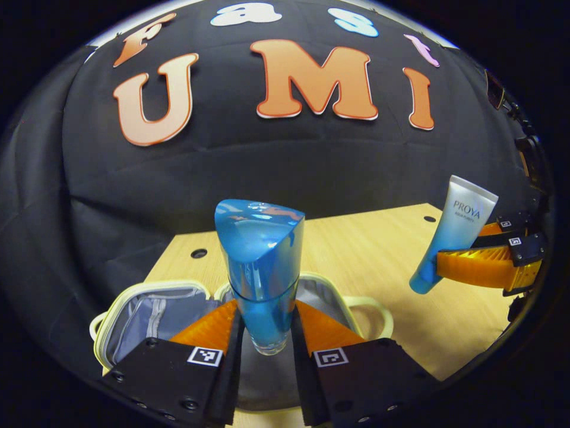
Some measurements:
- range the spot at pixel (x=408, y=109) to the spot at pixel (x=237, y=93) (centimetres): 58.8
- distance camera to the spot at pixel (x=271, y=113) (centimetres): 45.4
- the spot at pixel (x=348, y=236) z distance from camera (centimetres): 59.8
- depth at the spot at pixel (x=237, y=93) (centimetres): 40.4
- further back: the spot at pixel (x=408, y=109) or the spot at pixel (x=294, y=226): spot at pixel (x=408, y=109)
